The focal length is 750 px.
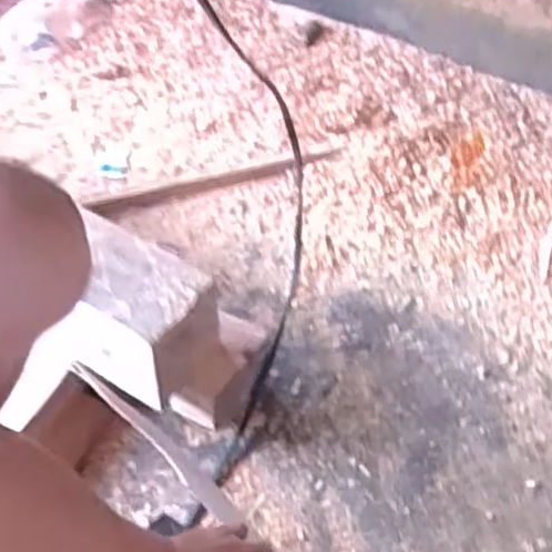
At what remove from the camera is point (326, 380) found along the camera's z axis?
802mm

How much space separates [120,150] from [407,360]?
471mm

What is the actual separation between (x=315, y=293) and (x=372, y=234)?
0.105 m

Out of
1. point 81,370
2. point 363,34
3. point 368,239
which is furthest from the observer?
point 363,34

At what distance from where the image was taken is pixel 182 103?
39.76 inches

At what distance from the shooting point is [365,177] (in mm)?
921

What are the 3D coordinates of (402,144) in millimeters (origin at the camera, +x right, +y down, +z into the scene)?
(160, -166, 934)

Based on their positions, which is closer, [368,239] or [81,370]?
[81,370]

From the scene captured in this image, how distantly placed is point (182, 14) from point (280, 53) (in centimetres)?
18.5

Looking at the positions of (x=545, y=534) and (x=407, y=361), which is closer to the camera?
(x=545, y=534)

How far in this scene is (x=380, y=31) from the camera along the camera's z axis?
1.046 meters

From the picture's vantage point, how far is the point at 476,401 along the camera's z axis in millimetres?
776

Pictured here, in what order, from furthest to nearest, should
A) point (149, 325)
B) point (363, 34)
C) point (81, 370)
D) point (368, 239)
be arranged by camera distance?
point (363, 34) → point (368, 239) → point (81, 370) → point (149, 325)

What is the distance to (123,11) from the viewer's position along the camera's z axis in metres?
1.125

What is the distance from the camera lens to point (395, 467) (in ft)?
2.455

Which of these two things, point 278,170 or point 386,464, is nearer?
point 386,464

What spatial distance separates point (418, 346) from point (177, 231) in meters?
0.328

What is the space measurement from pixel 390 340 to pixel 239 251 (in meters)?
0.212

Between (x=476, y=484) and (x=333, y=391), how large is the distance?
0.556 feet

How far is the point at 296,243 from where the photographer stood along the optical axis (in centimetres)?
89.7

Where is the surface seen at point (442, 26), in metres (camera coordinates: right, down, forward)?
(0.222, -0.332, 0.982)

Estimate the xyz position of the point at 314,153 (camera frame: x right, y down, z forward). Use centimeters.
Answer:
(4.9, -15.5, 94.2)

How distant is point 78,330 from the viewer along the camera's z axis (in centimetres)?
66.3
